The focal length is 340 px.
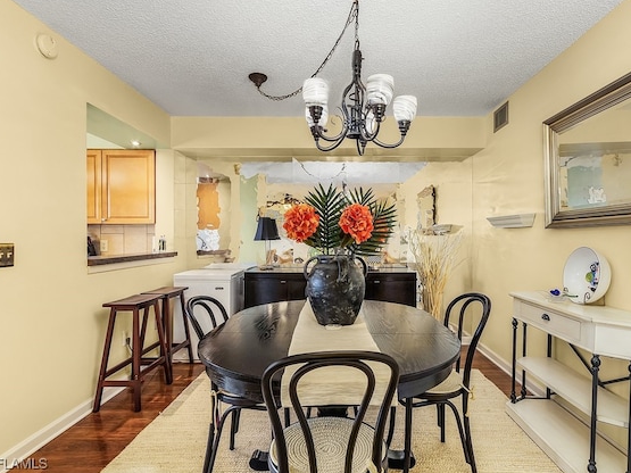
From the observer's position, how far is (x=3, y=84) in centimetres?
191

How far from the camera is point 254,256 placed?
4202mm

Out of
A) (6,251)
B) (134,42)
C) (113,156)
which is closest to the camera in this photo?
(6,251)

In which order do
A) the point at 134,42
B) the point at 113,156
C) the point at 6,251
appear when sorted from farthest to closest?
the point at 113,156 > the point at 134,42 > the point at 6,251

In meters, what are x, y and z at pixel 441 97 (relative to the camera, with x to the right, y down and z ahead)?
(1.16, -1.28, 3.09)

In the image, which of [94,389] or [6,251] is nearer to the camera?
[6,251]

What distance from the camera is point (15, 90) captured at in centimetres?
198

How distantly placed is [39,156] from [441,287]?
3645mm

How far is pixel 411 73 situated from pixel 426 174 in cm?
164

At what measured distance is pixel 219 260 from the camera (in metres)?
4.20

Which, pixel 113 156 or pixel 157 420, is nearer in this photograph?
pixel 157 420

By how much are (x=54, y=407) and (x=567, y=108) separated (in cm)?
379

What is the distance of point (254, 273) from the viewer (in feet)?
12.8

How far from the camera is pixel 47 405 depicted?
7.15 ft

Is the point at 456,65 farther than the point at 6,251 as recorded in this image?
Yes

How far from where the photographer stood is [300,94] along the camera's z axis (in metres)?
3.06

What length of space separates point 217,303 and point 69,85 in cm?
176

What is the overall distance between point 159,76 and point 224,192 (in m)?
1.59

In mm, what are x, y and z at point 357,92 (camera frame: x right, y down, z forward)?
(232, -782, 1861)

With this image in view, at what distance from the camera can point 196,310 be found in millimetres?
3490

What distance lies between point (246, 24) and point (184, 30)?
40cm

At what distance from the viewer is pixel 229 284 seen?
11.6 ft

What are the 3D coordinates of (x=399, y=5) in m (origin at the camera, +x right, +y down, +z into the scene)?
(0.46, -1.26, 1.84)
